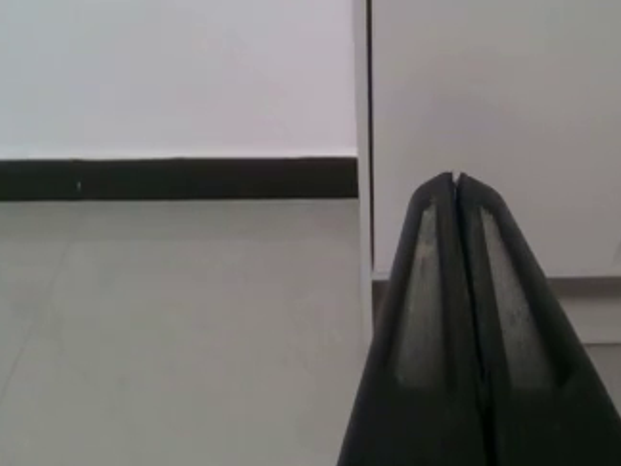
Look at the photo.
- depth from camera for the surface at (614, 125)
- It's 0.394 m away.
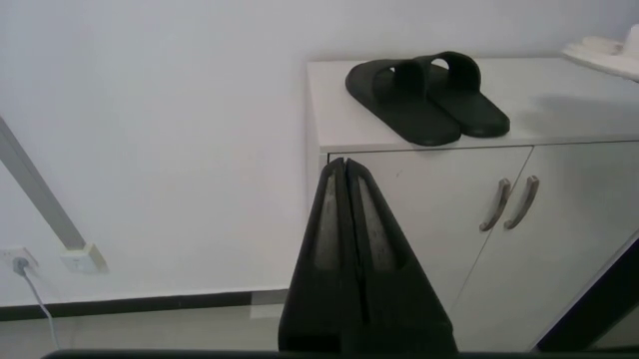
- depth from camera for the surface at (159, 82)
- It's 0.478 m away.
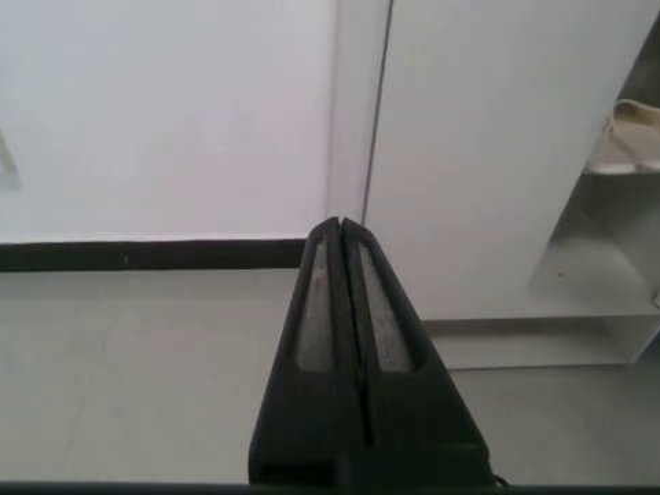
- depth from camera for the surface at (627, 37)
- It's 0.356 m away.
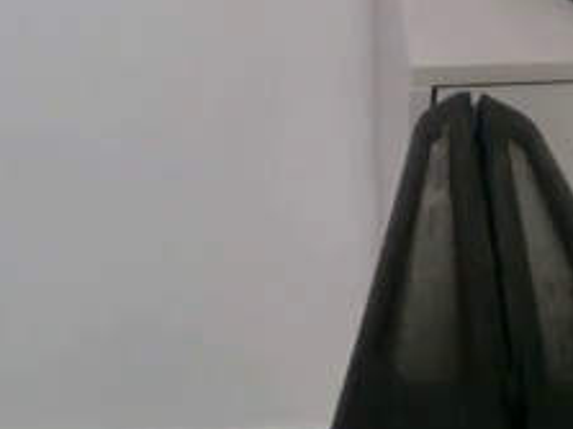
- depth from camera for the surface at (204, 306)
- It's 0.715 m away.
